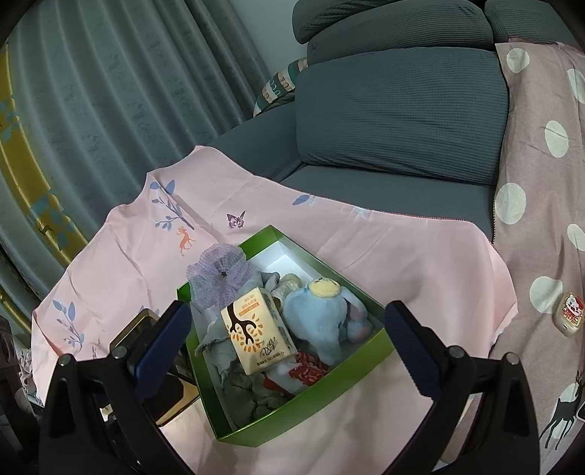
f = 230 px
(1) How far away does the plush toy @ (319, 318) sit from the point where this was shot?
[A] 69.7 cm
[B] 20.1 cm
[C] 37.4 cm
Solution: [B]
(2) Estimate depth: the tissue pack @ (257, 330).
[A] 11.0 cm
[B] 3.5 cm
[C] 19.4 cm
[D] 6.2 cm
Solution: [C]
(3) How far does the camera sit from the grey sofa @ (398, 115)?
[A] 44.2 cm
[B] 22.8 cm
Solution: [A]
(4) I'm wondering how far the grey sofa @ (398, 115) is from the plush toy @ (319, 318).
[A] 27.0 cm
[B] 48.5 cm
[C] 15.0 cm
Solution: [B]
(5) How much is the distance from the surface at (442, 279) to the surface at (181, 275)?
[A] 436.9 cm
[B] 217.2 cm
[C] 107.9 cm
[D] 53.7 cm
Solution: [D]
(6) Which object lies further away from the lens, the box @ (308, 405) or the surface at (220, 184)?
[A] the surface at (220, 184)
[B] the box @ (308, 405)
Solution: [A]
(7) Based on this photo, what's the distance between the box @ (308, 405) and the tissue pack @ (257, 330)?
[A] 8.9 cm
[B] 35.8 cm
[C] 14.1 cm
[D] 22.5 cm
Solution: [A]
